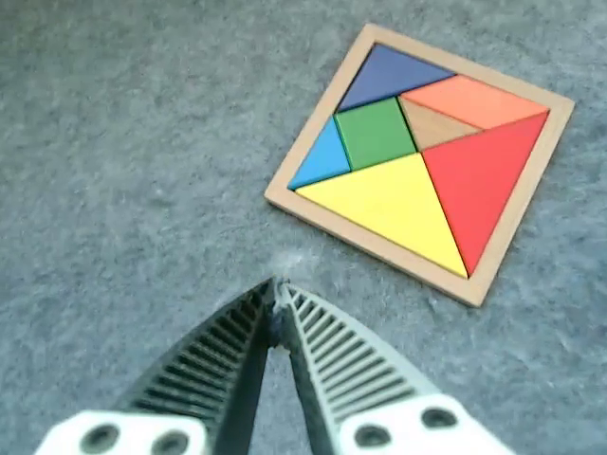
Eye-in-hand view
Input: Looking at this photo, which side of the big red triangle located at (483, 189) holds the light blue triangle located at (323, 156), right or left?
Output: Left.
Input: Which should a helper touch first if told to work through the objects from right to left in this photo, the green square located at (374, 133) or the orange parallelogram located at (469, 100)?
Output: The orange parallelogram.
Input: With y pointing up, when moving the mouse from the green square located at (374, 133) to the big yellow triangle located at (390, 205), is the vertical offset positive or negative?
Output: Negative.
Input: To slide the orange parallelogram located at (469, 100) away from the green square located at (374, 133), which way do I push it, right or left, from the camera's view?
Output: Right.
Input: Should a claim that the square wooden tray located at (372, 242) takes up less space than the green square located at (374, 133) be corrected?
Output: Yes.
